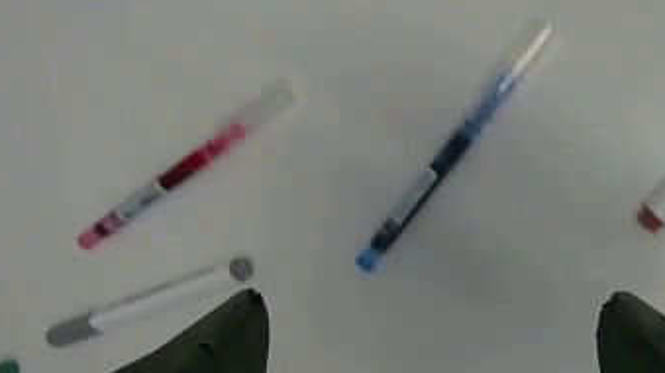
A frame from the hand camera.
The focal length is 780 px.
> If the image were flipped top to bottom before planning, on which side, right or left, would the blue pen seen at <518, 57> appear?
right
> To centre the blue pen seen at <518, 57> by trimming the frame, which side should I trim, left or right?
left
